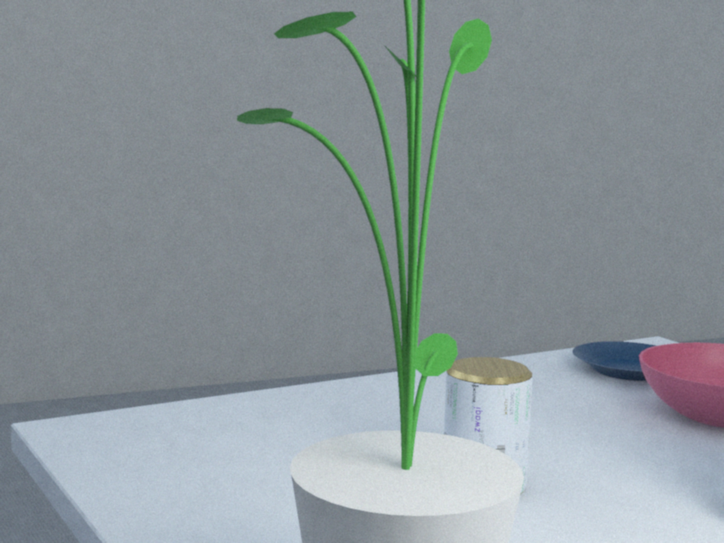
How much distance separates the camera from pixel [532, 145] (cm)?
roughly 440 cm
In the actual world, pixel [507, 433] is how far from pixel [532, 145] (cm)?
roughly 358 cm
Given pixel [507, 433] and pixel [144, 17], return the one farther from the camera.
pixel [144, 17]
Camera-to-pixel [290, 535] range (cm)?
roughly 86 cm
Of the two, pixel [419, 478] and pixel [596, 355], which is closest to the camera?
pixel [419, 478]
